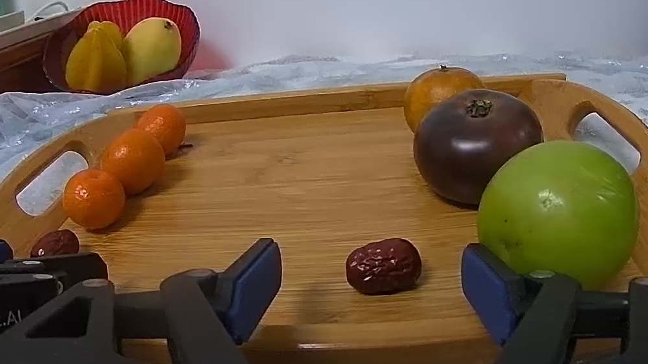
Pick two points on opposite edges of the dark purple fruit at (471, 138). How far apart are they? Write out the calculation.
True size: about 6.1 cm
Edges: (427, 183), (514, 96)
Size in the image = sqrt((514 - 427)^2 + (183 - 96)^2) = 123 px
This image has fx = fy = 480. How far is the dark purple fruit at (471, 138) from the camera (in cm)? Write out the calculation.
Distance from the camera = focal length * true size / size in the image = 480 * 6.1 / 123 = 23.8 cm
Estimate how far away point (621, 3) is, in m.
0.649
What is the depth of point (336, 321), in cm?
17.0
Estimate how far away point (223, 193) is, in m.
0.265
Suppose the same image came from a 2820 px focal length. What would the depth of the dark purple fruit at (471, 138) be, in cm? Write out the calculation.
Distance from the camera = focal length * true size / size in the image = 2820 * 6.1 / 123 = 139.9 cm
